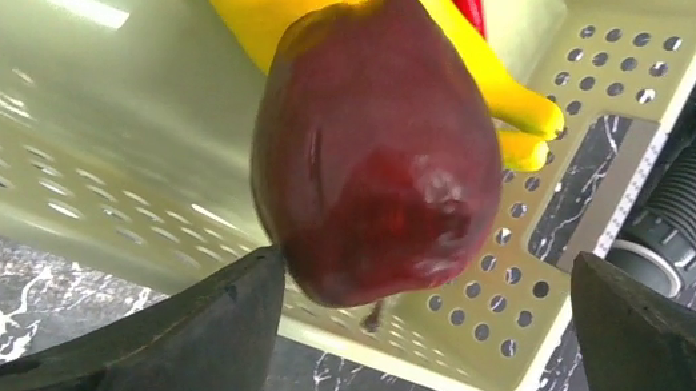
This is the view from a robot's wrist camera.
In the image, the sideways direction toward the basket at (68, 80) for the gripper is left.
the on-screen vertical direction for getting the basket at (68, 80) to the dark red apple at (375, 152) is down
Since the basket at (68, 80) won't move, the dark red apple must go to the left in the image to meet it.
